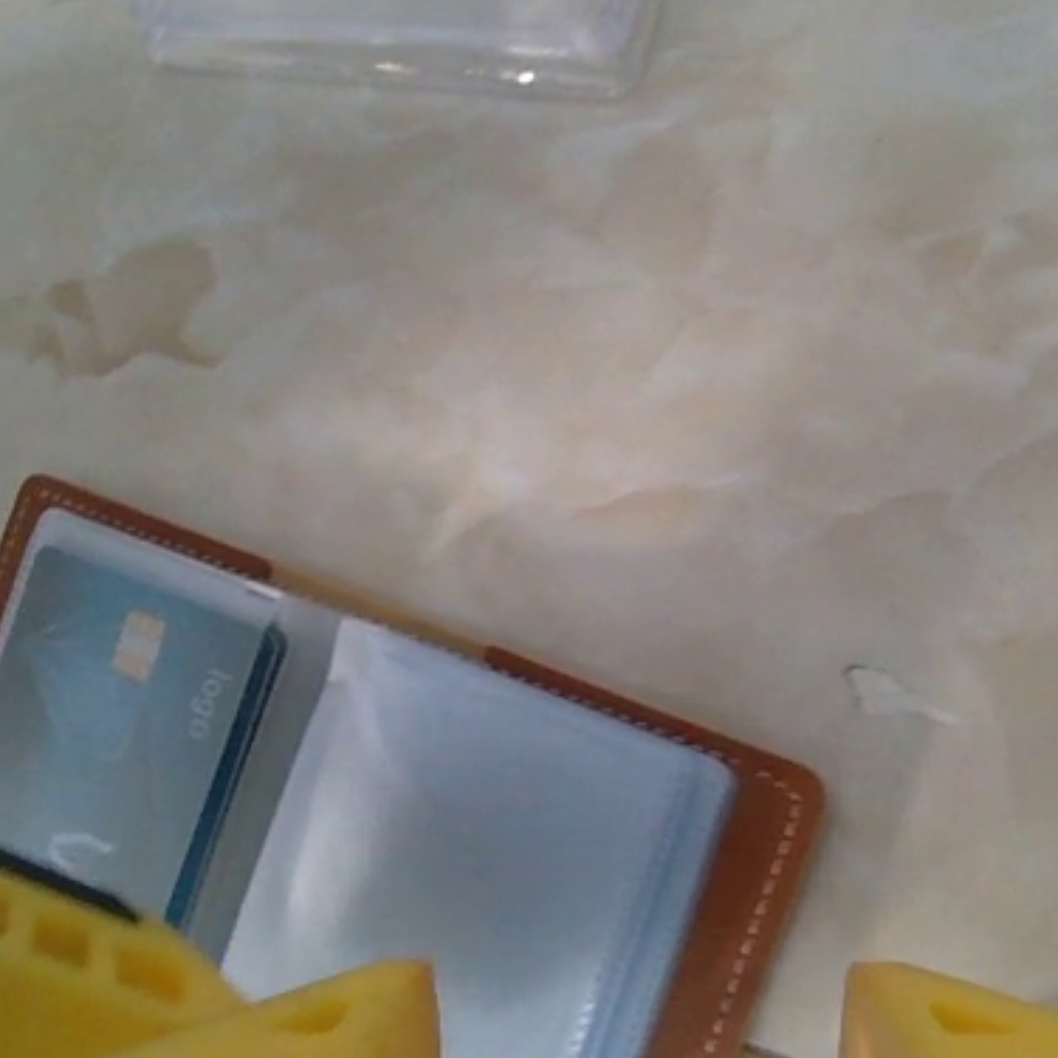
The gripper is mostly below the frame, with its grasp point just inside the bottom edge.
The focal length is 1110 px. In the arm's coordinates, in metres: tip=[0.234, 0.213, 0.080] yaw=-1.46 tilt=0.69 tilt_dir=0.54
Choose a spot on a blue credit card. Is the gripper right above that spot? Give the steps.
Blue credit card: at (131, 686)
Where the gripper would land: (796, 923)
Gap right in the picture ~ -0.112 m
Gap up in the picture ~ 0.037 m
Picture right, in the arm's axes = (cos(yaw), sin(yaw)) = (cos(-1.46), sin(-1.46)) = (0.111, -0.994)
Picture up, in the arm's axes = (-sin(yaw), cos(yaw)) = (0.994, 0.111)
Move = gap right * picture right + gap up * picture up = -0.112 * (0.111, -0.994) + 0.037 * (0.994, 0.111) = (0.024, 0.115) m
New position = tip + move = (0.234, 0.213) + (0.024, 0.115) = (0.258, 0.328) m
Length of the move = sqrt(0.024**2 + 0.115**2) = 0.117 m
Lined up (within 0.02 m)? 0.117 >= 0.02, so no
